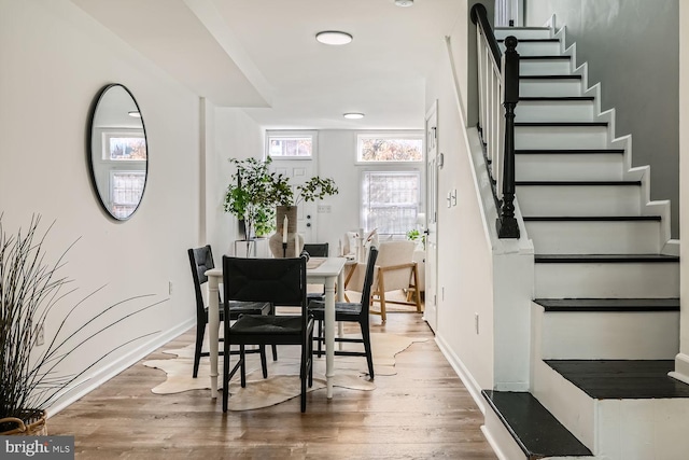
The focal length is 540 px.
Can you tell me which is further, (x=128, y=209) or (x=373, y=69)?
(x=373, y=69)

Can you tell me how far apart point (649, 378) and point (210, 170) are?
4.52m

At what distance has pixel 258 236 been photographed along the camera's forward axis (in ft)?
24.1

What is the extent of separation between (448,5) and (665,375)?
8.68 feet

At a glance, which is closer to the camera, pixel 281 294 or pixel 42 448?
pixel 42 448

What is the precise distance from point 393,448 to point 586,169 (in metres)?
2.09

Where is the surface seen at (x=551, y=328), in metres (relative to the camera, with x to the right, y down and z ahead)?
(0.87, 0.41, 2.26)

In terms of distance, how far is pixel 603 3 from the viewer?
12.4 feet

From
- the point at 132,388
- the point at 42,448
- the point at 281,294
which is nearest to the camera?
the point at 42,448

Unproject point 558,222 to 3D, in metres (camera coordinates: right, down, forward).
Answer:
(1.12, -0.04, 2.82)

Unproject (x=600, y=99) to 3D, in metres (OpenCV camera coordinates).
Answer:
(1.78, -0.91, 3.74)

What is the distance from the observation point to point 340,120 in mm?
8008

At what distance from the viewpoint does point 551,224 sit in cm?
281

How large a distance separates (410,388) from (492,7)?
96.2 inches

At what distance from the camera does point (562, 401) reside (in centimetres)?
205

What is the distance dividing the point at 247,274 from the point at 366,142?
6602mm

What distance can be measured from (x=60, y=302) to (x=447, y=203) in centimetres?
266

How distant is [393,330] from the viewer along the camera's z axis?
4.96 meters

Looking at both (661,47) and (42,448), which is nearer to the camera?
(42,448)

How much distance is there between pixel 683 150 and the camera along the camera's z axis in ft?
6.70

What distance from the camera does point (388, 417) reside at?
2.75 meters

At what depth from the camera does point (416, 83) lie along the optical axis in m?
5.64

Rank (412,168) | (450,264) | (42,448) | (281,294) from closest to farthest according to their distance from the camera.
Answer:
1. (42,448)
2. (281,294)
3. (450,264)
4. (412,168)
